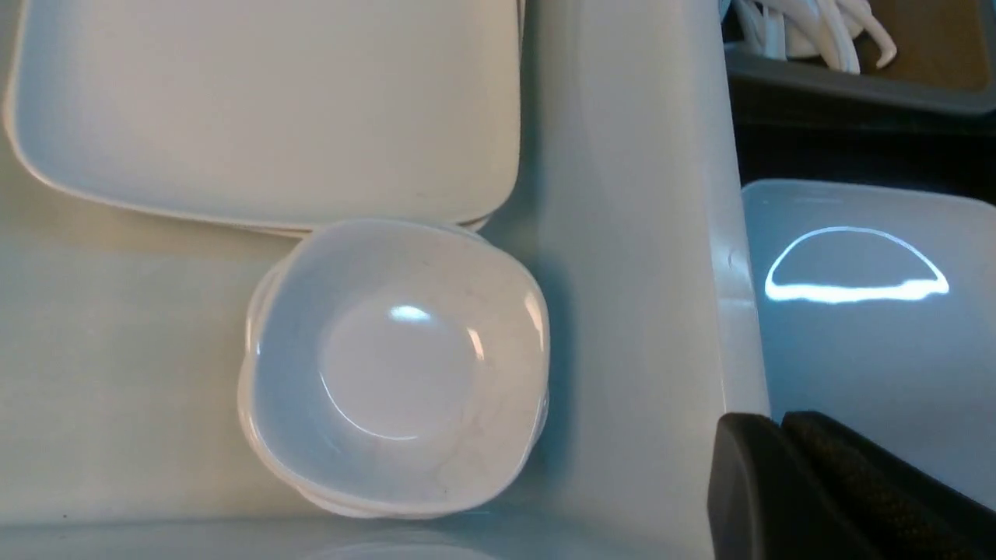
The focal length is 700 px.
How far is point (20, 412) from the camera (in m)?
0.302
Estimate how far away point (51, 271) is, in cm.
32.1
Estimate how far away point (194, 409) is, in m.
0.322
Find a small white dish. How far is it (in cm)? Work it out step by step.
Position in the image: (392, 379)
Edges: (251, 346), (545, 392)
Span in pixels = √((545 - 251)² + (392 - 346)²) = 298 px
Physical span ≈ 12.6 cm
Distance = focal length · physical span / span in pixels = 700 · 12.6 / 298 = 29.6 cm
